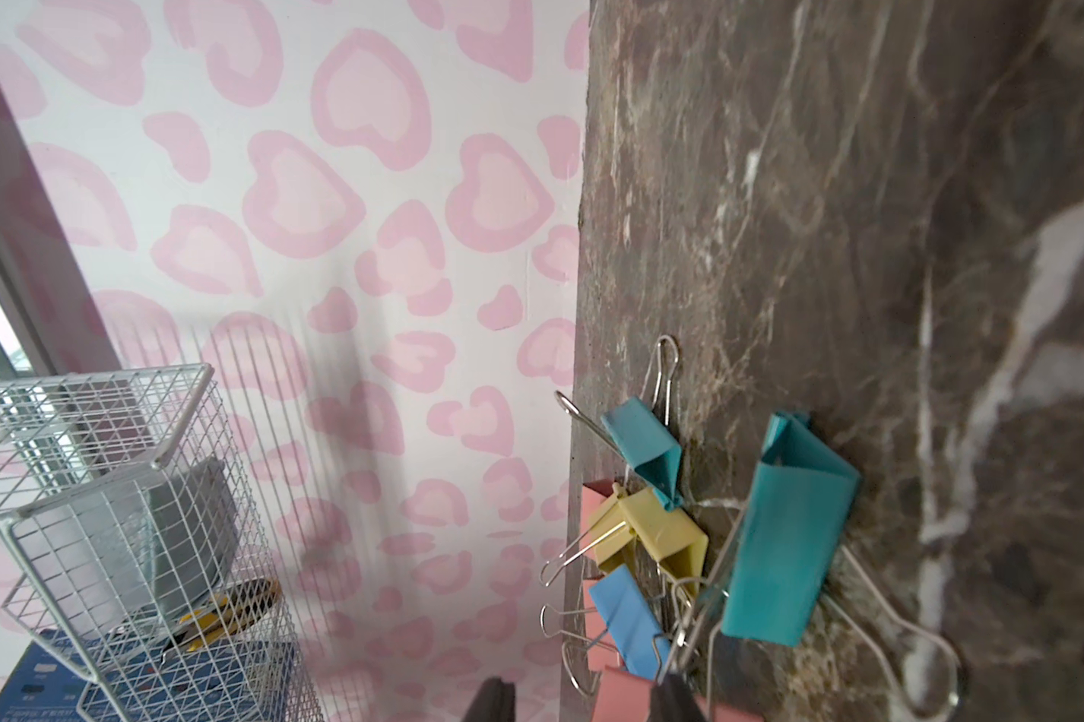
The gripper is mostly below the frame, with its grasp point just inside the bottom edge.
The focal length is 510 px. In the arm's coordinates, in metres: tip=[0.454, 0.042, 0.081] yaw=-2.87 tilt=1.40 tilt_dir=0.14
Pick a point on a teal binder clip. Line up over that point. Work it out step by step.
Teal binder clip: at (803, 485)
Where the gripper would land: (893, 661)
Offset right in the image ≈ -0.017 m
Offset up in the image ≈ 0.031 m
Image right, in the arm's axes = (cos(yaw), sin(yaw)) = (cos(-2.87), sin(-2.87)) = (-0.963, -0.268)
Image up, in the arm's axes = (-sin(yaw), cos(yaw)) = (0.268, -0.963)
Move = offset right · image right + offset up · image up = -0.017 · (-0.963, -0.268) + 0.031 · (0.268, -0.963) = (0.025, -0.025) m
Target = tip + move = (0.454, 0.042) + (0.025, -0.025) = (0.479, 0.017) m
Length of the move = √(0.025² + (-0.025)²) = 0.035 m
Lined up to begin with (within 0.02 m)? 0.035 ≥ 0.02, so no
